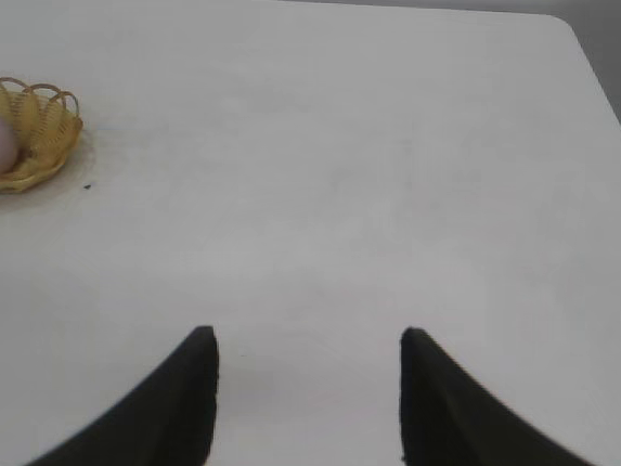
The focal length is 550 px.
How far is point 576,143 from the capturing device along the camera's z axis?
52.2 centimetres

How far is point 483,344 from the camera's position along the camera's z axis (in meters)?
0.382

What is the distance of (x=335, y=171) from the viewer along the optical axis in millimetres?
488

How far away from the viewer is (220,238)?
0.435 m

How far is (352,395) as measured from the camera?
35.5 centimetres

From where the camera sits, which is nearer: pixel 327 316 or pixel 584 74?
pixel 327 316

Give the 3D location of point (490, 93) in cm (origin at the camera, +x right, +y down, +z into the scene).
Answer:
(18.4, -14.3, 56.9)

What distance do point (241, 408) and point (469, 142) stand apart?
32.1 centimetres

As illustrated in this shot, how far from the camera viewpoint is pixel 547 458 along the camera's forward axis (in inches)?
2.94

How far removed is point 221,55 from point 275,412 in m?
0.403

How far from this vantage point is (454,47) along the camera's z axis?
625 mm

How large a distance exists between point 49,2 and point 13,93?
9.40 inches

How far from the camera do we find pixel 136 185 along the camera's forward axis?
18.50 inches

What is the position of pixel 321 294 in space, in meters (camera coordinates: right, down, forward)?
(0.008, 0.044, 0.404)

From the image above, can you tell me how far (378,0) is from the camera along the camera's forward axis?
0.710 metres

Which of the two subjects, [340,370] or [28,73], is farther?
[28,73]

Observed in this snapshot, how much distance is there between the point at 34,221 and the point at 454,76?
1.402 feet

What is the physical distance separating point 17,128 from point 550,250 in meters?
0.452

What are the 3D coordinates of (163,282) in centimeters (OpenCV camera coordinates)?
(-10.7, 3.6, 40.7)

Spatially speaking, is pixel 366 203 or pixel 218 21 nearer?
pixel 366 203

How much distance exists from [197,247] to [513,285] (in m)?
0.239
